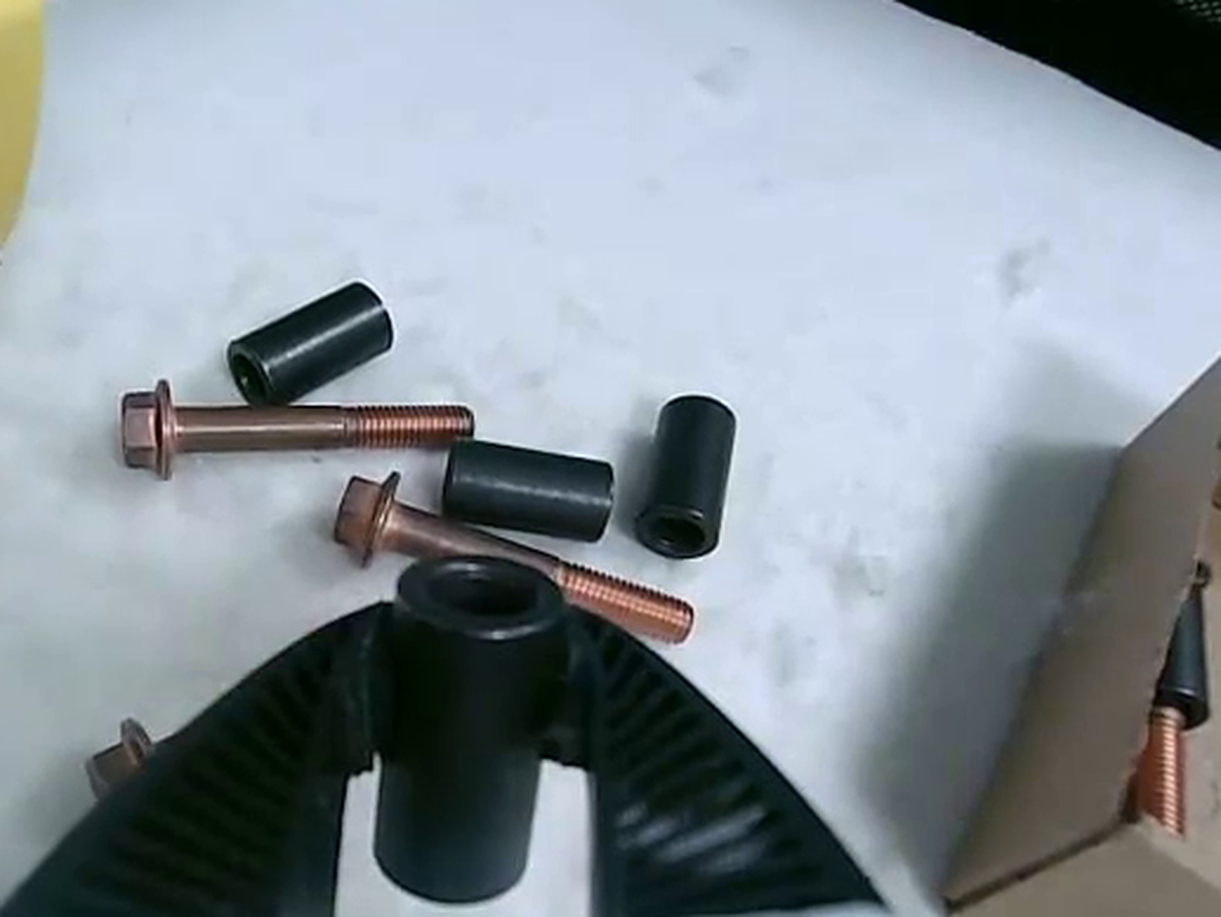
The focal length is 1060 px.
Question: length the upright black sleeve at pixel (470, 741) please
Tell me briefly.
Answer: Roughly 4.3 cm at its longest.

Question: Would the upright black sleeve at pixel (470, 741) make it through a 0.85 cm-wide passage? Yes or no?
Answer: No.

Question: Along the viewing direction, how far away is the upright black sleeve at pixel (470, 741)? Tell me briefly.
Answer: Somewhere near 12.3 cm.

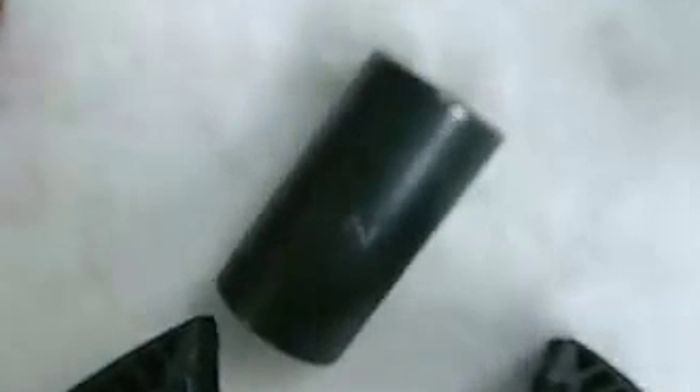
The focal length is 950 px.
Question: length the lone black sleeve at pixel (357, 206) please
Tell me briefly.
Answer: Roughly 3.8 cm at its longest.

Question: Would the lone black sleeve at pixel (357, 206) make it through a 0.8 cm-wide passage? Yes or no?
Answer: No.

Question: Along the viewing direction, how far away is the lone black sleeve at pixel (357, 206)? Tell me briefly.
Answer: Somewhere near 11.7 cm.

